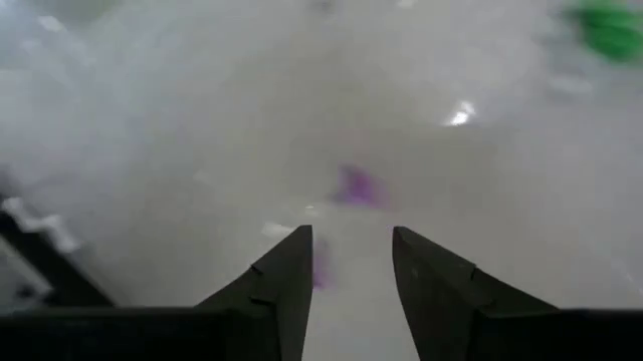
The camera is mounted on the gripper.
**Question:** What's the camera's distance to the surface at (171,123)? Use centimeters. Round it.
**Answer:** 18 cm

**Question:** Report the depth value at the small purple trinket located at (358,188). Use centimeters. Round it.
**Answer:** 17 cm

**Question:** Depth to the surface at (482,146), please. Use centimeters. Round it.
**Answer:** 16 cm

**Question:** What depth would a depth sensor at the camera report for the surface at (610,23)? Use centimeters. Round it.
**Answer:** 14 cm

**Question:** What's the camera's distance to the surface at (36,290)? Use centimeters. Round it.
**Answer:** 19 cm

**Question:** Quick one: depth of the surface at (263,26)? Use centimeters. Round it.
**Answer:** 16 cm

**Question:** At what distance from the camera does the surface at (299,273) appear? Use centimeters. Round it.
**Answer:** 8 cm

